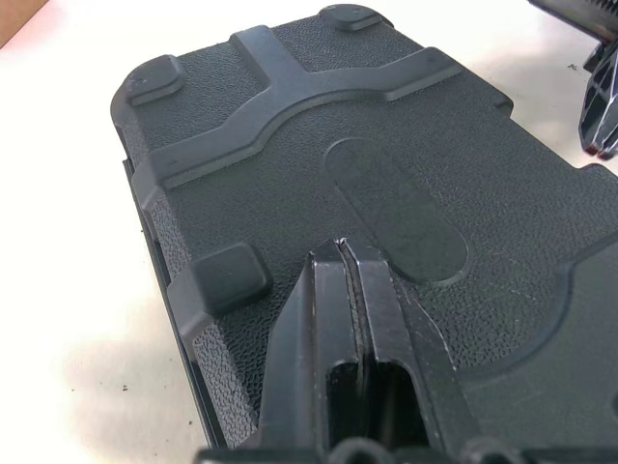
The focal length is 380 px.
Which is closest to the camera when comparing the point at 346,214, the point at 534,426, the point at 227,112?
the point at 534,426

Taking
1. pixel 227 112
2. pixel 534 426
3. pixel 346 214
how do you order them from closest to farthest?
1. pixel 534 426
2. pixel 346 214
3. pixel 227 112

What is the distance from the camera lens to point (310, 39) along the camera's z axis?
6.96 inches

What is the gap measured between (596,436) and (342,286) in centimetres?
7.4

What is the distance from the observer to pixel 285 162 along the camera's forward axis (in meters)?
0.133

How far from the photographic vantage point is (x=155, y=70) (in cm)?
16.5

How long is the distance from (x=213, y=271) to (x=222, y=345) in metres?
0.021

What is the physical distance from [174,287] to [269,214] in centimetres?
3.6

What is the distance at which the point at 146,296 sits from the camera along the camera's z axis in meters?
0.151

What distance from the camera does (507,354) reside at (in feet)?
0.311

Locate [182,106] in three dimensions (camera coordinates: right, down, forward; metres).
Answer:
(-0.052, -0.051, 0.156)

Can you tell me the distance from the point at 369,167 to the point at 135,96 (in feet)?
0.335

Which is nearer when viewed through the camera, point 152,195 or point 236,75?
point 152,195

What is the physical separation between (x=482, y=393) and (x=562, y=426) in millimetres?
19

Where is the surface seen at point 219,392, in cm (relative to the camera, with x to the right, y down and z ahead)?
(-2.4, 4.3, 10.1)

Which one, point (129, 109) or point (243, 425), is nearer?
point (243, 425)

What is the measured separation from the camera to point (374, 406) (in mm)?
61

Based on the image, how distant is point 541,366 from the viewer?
9.2 centimetres

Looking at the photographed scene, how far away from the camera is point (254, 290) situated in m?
0.104

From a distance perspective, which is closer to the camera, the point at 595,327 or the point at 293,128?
the point at 595,327

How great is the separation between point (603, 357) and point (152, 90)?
0.180 metres

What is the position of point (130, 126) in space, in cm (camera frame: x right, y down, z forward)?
(-7.3, -4.3, 15.5)

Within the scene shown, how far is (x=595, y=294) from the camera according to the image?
4.04 inches
